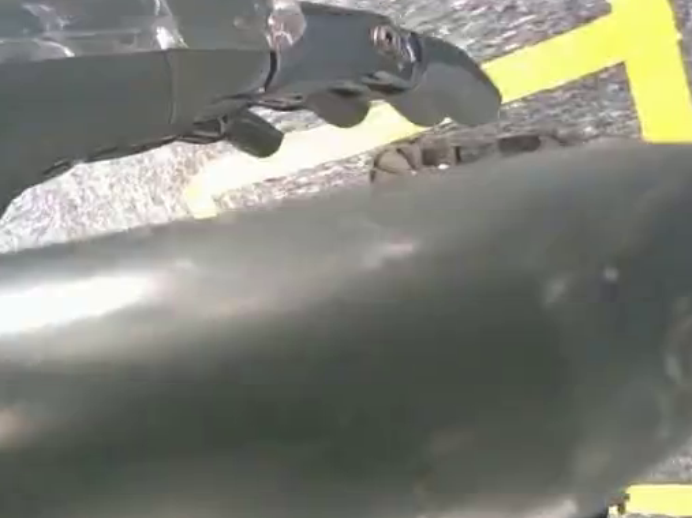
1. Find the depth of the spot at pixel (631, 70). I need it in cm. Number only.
50.7
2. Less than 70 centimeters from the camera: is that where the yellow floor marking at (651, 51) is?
Yes
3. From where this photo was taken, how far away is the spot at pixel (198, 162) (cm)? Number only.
77.2
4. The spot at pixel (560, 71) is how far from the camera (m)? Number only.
0.533
